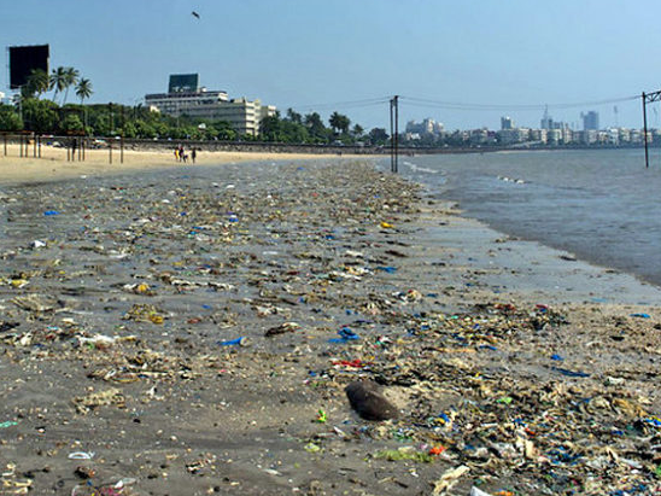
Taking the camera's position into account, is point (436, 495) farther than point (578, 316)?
No

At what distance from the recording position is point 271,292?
681 cm

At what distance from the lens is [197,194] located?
21.1 meters

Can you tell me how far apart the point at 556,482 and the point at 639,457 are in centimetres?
52

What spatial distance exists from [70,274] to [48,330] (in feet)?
7.79

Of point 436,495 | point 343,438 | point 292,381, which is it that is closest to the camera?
point 436,495

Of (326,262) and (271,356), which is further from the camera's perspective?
(326,262)

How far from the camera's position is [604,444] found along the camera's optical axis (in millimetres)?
3378

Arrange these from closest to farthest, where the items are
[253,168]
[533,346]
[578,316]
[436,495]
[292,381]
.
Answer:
[436,495], [292,381], [533,346], [578,316], [253,168]

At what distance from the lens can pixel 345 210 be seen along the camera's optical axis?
1679cm

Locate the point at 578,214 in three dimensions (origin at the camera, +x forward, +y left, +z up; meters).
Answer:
(18.21, -6.36, 0.87)

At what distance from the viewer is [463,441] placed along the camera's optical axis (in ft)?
11.0

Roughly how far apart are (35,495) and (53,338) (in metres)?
2.30

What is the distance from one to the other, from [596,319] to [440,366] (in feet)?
7.53

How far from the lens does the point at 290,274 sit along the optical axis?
7.86 metres

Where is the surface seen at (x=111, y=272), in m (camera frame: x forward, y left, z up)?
(7.52, 2.33, -0.26)

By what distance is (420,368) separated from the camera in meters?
4.42

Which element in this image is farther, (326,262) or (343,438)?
(326,262)

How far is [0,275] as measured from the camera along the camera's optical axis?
7.04 m

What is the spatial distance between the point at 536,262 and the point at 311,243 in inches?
127

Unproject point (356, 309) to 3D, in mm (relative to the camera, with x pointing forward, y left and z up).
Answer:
(6226, -227, -539)

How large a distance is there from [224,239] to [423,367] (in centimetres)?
662

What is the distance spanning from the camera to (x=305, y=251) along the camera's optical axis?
9665 mm
